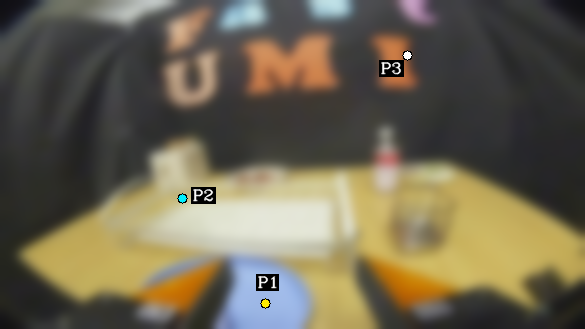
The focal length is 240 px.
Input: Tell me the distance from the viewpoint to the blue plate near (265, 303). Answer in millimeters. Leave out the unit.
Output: 235
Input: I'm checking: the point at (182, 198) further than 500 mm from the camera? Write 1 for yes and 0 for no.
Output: 1
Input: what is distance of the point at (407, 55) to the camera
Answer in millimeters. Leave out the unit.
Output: 757
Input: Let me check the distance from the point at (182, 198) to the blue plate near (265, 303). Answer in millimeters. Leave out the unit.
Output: 502
